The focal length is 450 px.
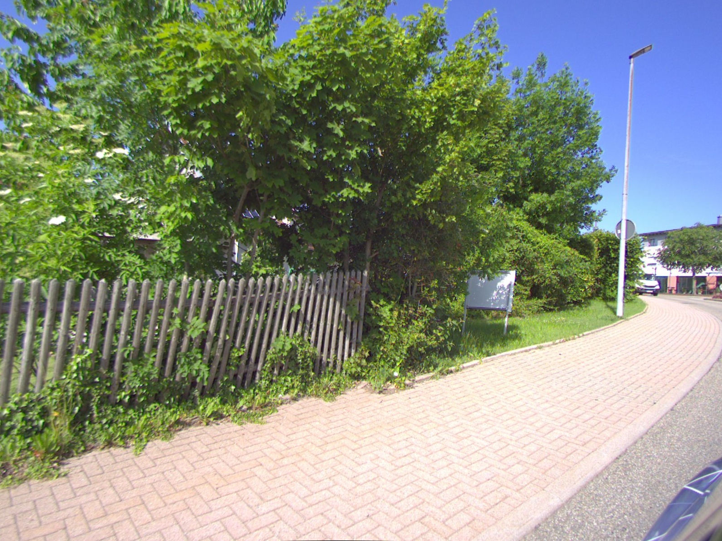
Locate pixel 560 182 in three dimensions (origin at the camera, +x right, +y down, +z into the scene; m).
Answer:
(6.44, -2.74, 14.82)

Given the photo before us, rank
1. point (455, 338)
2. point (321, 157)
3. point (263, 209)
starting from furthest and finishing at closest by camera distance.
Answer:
point (455, 338) > point (321, 157) > point (263, 209)

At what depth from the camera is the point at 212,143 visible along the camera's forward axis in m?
3.91

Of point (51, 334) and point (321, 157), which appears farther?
point (321, 157)

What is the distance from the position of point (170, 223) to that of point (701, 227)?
64540mm

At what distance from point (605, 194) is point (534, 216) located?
9.54 ft

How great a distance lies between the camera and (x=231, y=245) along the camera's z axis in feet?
14.7

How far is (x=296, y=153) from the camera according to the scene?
13.7 feet

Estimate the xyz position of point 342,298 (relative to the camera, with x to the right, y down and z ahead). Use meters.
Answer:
(-0.22, 0.30, 5.02)

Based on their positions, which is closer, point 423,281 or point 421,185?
point 421,185

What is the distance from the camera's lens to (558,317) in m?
11.3

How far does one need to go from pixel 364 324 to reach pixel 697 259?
62.5 metres

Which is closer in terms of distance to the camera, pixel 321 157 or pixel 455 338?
pixel 321 157

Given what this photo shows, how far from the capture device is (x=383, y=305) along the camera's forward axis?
18.5 ft

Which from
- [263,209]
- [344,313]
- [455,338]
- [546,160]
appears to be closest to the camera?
[263,209]

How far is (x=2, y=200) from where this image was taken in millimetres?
3866

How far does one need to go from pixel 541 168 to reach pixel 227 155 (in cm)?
1335

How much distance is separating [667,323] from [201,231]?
13.2 m

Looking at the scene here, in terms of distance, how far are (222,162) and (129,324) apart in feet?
4.99

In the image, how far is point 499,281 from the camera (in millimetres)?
9117

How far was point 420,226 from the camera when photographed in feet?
19.2

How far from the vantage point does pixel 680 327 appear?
12296mm

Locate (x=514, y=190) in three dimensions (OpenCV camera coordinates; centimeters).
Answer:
(497, -251, 1485)
